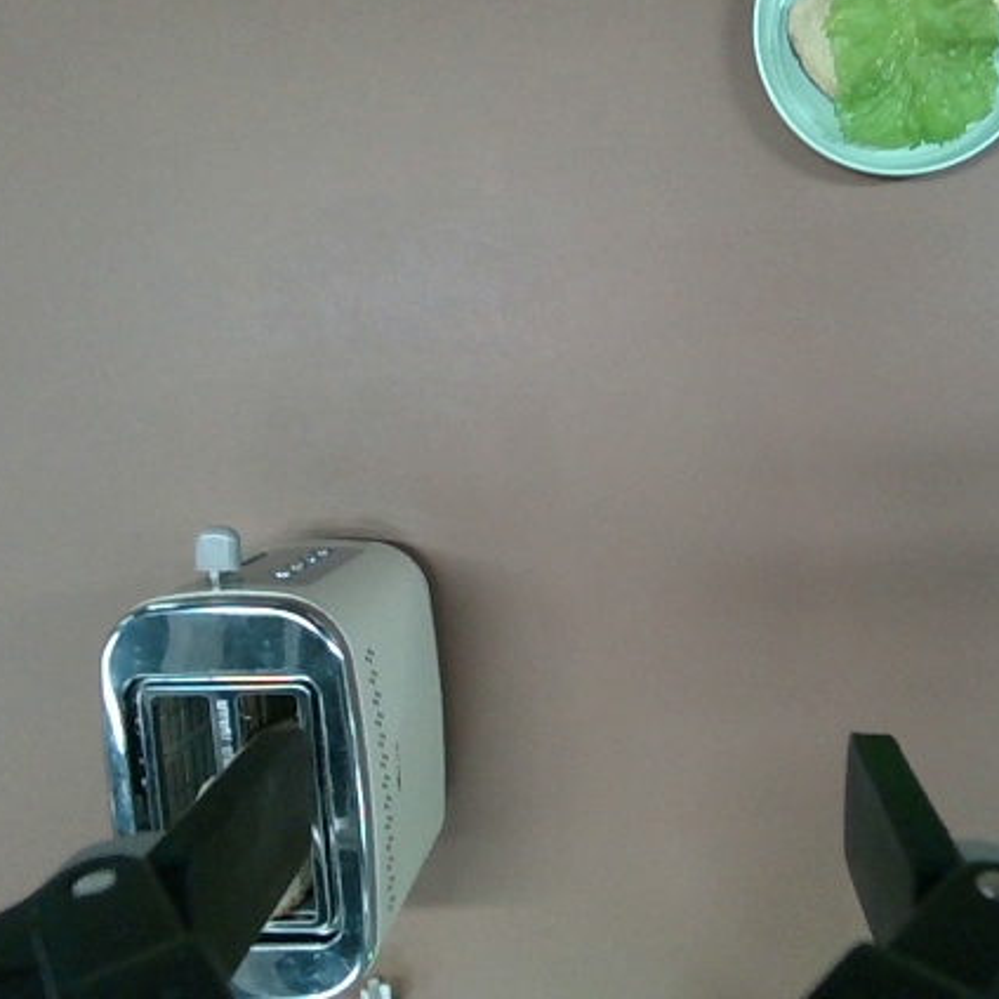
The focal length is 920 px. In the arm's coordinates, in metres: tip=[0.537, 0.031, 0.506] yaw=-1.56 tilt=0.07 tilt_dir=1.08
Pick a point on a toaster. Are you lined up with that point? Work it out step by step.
Toaster: at (309, 632)
Spot straight below the gripper: (662, 489)
Error right in the picture ≈ -0.194 m
Error up in the picture ≈ -0.061 m
Picture right, in the arm's axes = (cos(yaw), sin(yaw)) = (cos(-1.56), sin(-1.56)) = (0.011, -1.000)
Picture up, in the arm's axes = (-sin(yaw), cos(yaw)) = (1.000, 0.011)
Move = error right × picture right + error up × picture up = -0.194 × (0.011, -1.000) + (-0.061) × (1.000, 0.011) = (-0.063, 0.193) m
New position = tip + move = (0.537, 0.031) + (-0.063, 0.193) = (0.474, 0.224) m
Distance to move = √((-0.063)² + 0.193²) = 0.203 m
Lined up (within 0.02 m)? 0.203 ≥ 0.02, so no
